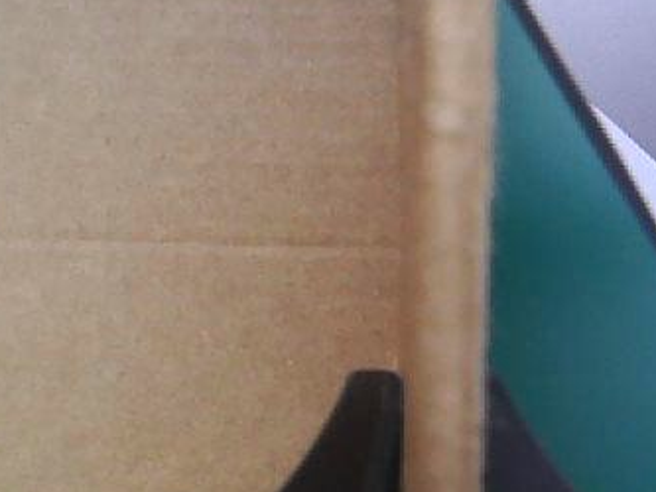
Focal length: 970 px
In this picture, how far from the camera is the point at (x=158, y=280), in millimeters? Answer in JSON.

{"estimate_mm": 175}

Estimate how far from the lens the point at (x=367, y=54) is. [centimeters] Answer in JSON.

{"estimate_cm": 15.8}

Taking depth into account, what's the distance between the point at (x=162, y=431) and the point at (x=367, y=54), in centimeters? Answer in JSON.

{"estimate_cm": 7.7}

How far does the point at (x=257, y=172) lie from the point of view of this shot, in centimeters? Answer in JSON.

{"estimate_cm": 16.7}

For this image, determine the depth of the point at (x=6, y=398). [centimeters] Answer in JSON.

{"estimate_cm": 18.4}

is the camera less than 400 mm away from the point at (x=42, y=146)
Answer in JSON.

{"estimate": true}

